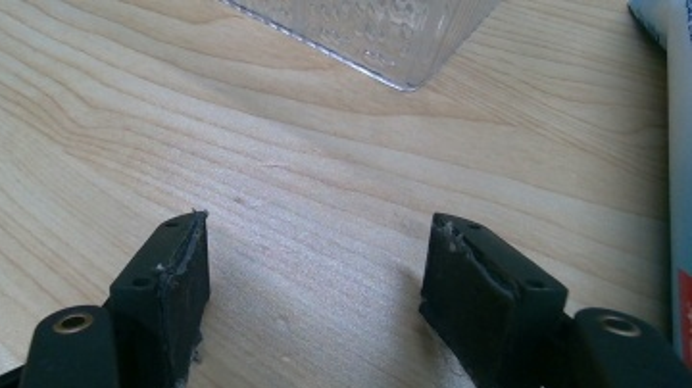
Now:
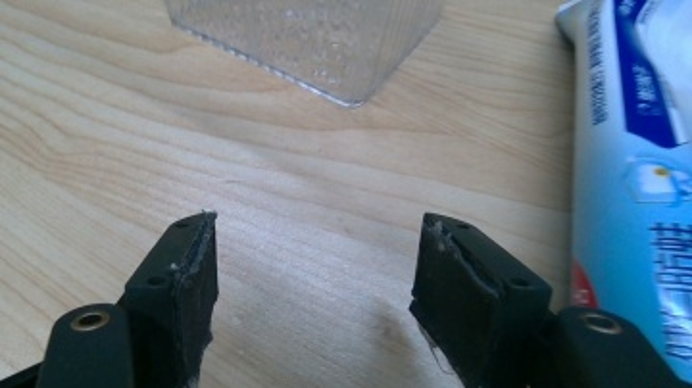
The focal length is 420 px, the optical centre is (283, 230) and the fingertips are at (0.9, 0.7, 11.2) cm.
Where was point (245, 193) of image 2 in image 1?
[289, 179]
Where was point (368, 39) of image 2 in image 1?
[430, 21]
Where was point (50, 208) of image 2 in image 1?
[71, 186]
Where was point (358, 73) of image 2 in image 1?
[416, 56]
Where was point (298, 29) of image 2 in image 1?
[351, 6]
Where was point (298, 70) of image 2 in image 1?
[348, 49]
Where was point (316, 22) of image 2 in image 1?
out of view
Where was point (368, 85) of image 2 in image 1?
[426, 69]
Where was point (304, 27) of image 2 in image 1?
[358, 4]
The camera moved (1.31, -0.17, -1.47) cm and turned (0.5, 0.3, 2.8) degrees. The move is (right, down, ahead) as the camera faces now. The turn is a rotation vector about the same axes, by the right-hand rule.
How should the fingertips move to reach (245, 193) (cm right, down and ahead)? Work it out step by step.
Match in image 1: (289, 179)
Lens distortion: small
Corrected for the turn = (289, 179) rotated by (-0.5, -0.3, -2.8) degrees = (284, 183)
Shift in x = 284 − 245 = 39 px
Pixels from centre = 284 − 283 = 1 px
Depth = (focal length × move right − pixels from centre × move ahead) / shift = (420 × 1.31 − 1 × (-1.47)) / 39 = (550.2 − (-1.47)) / 39 = 551.67 / 39 = 14.1 cm
Right of the camera = (x − centre x) × depth / focal length = (245 − 283) × 14.1 / 420 = -1.3 cm
Down from the camera = (y − centre y) × depth / focal length = (193 − 230) × 14.1 / 420 = -1.2 cm
Offset = (right, down, depth) − fingertips = (-1.3, -1.2, 14.1) − (0.9, 0.7, 11.2) = (-2.2, -1.9, 2.9) cm
Between the fingers? no
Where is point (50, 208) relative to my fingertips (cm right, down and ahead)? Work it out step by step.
Match in image 1: (71, 186)
Lens distortion: small
Corrected for the turn = (71, 186) rotated by (-0.5, -0.3, -2.8) degrees = (67, 200)
Shift in x = 67 − 50 = 17 px
Pixels from centre = 67 − 283 = -216 px
Depth = (focal length × move right − pixels from centre × move ahead) / shift = (420 × 1.31 − (-216) × (-1.47)) / 17 = (550.2 − 317.52) / 17 = 232.68 / 17 = 13.7 cm
Right of the camera = (x − centre x) × depth / focal length = (50 − 283) × 13.7 / 420 = -7.6 cm
Down from the camera = (y − centre y) × depth / focal length = (208 − 230) × 13.7 / 420 = -0.7 cm
Offset = (right, down, depth) − fingertips = (-7.6, -0.7, 13.7) − (0.9, 0.7, 11.2) = (-8.5, -1.4, 2.5) cm
Between the fingers? no
